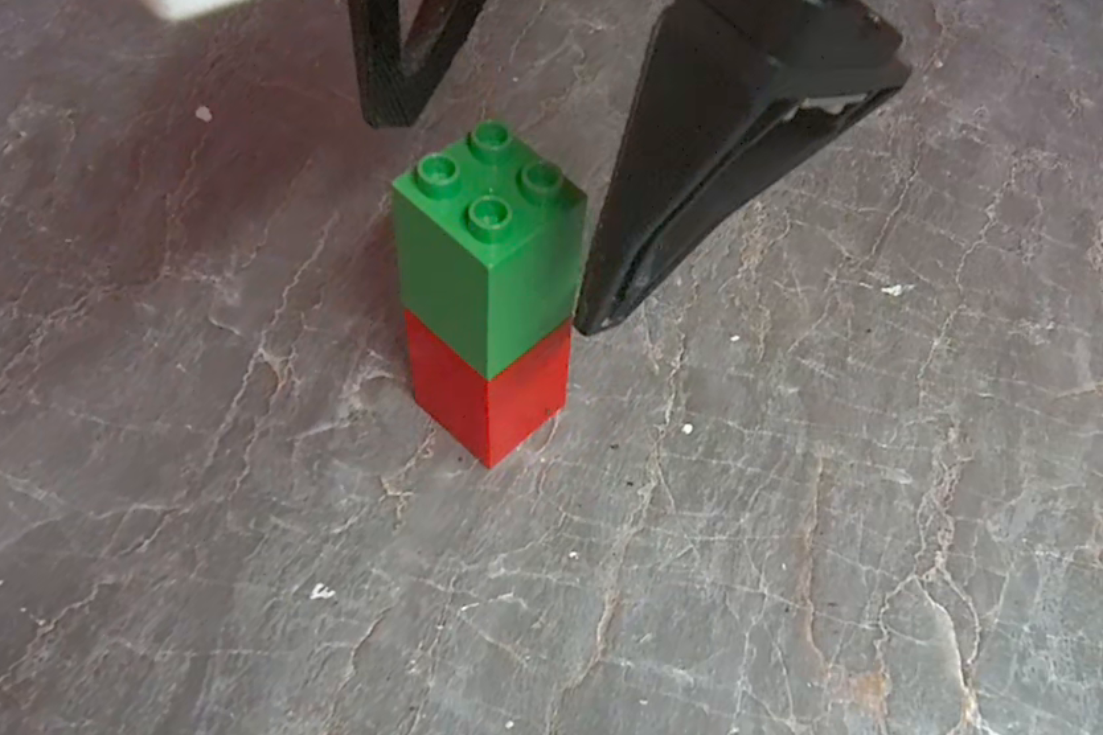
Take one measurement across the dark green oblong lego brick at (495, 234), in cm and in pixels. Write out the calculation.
True size ~ 4.8 cm
Endpoints: (419, 317), (557, 169)
Apparent size = sqrt((557 - 419)**2 + (317 - 169)**2) = 202 px
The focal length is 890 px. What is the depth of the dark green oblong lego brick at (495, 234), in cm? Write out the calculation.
Depth = focal length * true size / apparent size = 890 * 4.8 / 202 = 21.1 cm
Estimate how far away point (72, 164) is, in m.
0.294
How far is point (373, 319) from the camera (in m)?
0.277
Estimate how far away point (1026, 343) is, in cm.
30.1
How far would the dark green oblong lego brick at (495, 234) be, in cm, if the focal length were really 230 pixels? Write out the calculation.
Depth = focal length * true size / apparent size = 230 * 4.8 / 202 = 5.5 cm
